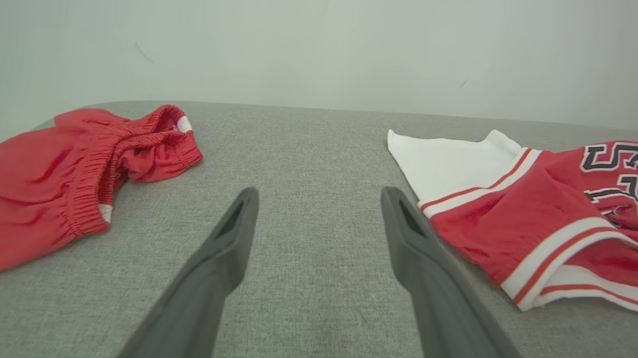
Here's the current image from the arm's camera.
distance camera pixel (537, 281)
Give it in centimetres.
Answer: 17.2 centimetres.
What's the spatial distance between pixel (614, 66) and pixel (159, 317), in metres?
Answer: 0.792 metres.
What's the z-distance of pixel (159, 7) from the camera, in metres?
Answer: 0.471 metres.
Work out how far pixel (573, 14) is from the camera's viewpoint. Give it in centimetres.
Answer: 49.7 centimetres.
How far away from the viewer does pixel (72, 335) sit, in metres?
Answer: 0.153 metres.
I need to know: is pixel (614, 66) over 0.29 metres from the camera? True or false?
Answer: True.
